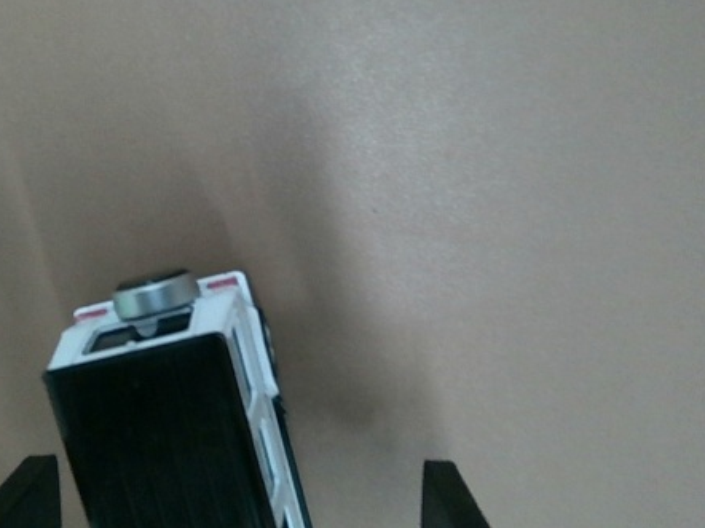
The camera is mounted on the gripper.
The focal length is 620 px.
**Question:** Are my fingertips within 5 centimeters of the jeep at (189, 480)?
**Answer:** yes

